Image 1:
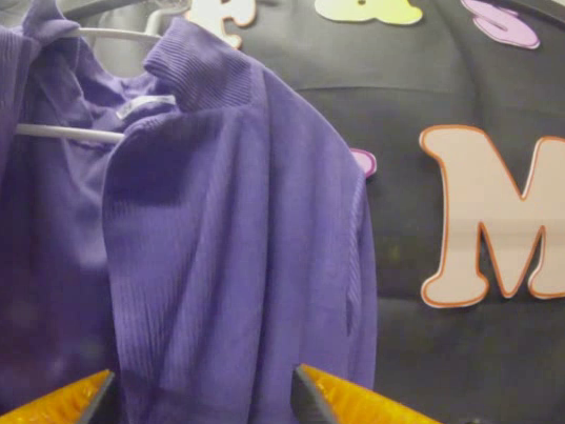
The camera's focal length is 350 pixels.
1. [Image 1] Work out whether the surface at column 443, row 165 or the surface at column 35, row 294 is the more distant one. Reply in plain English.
The surface at column 443, row 165 lies farther out.
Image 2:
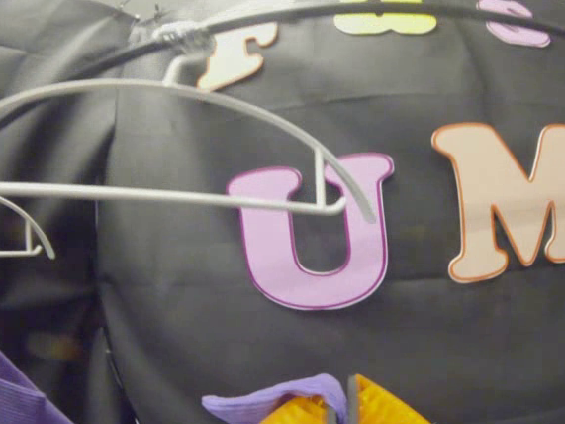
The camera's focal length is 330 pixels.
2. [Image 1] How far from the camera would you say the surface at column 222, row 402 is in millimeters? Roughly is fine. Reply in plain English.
That's 173 millimeters.
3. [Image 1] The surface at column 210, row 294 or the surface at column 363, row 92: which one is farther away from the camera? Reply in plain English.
Farther: the surface at column 363, row 92
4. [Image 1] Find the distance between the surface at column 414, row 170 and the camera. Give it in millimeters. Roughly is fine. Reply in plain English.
Roughly 488 millimeters from the viewpoint.
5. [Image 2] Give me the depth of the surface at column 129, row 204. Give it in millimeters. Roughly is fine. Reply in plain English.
It's about 585 millimeters away.
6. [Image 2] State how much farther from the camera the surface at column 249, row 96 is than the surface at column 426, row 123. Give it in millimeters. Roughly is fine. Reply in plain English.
The surface at column 249, row 96 is farther by 114 millimeters.
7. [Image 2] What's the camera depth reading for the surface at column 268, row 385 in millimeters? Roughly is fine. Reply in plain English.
Its depth is about 519 millimeters.
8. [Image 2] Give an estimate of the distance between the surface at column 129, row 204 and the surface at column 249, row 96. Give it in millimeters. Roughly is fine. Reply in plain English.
Estimated: 340 millimeters.
